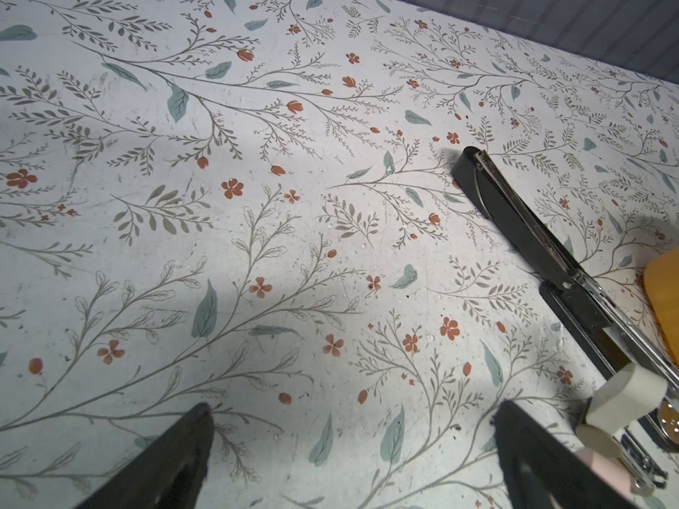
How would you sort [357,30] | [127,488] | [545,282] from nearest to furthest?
[127,488], [545,282], [357,30]

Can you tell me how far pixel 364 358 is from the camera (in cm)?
19.7

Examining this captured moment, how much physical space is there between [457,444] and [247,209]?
0.705 feet

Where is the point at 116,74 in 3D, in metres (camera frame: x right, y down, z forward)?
(-0.184, -0.140, 0.246)

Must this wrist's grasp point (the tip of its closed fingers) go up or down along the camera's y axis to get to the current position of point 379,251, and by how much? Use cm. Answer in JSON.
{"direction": "up", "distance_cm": 5.3}

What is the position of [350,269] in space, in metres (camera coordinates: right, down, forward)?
(0.009, 0.011, 0.221)

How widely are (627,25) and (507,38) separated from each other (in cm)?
25.0

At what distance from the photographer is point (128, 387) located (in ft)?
0.540

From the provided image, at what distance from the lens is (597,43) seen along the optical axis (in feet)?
1.631

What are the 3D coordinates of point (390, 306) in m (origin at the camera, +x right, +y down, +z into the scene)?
(0.040, 0.037, 0.216)

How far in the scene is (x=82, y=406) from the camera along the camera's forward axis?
15.8 cm

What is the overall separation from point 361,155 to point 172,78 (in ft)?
0.579

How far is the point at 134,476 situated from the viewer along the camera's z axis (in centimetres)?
6.7

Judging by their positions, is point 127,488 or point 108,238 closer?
point 127,488

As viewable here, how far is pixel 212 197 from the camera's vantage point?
0.221 metres

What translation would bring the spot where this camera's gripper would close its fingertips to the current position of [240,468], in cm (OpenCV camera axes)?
(-5.8, 5.9, 6.6)

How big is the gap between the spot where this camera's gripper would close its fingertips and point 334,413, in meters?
0.096

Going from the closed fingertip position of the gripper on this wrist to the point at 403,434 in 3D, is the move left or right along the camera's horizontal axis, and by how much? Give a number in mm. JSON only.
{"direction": "right", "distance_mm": 38}

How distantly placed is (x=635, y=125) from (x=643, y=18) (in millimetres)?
208

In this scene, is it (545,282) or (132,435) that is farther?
(545,282)

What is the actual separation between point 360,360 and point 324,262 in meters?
0.071

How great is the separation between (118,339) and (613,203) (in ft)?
1.624

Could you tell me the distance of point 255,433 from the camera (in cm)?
16.8

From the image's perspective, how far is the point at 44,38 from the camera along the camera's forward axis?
0.802ft

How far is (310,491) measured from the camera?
0.162 meters

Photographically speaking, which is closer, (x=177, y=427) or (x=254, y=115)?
(x=177, y=427)

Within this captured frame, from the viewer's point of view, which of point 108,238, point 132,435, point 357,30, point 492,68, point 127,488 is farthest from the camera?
point 492,68
